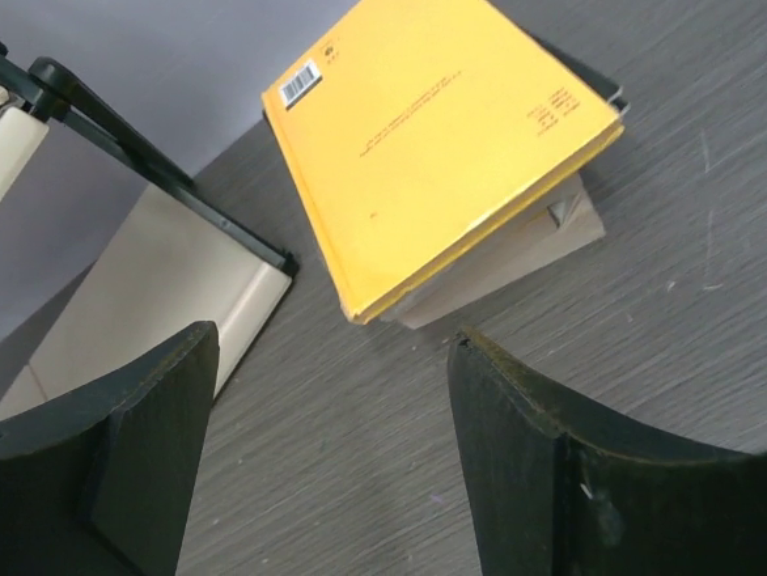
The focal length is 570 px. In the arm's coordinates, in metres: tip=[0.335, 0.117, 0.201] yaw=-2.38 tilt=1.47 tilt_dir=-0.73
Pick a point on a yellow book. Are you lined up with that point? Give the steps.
Yellow book: pixel (435, 121)
Where the gripper would land if lowered straight down: (566, 469)
Gap right in the image ≈ -0.001 m
Gap up in the image ≈ 0.156 m
Image right, in the arm's axes = (cos(yaw), sin(yaw)) = (cos(-2.38), sin(-2.38)) = (-0.724, -0.690)
Image up, in the arm's axes = (-sin(yaw), cos(yaw)) = (0.690, -0.724)
Move = gap right · image right + gap up · image up = -0.001 · (-0.724, -0.690) + 0.156 · (0.690, -0.724) = (0.108, -0.112) m
Goal = tip + move = (0.335, 0.117) + (0.108, -0.112) = (0.443, 0.005) m
Distance to move = √(0.108² + (-0.112)²) = 0.156 m
Lined up (within 0.02 m)? 0.156 ≥ 0.02, so no
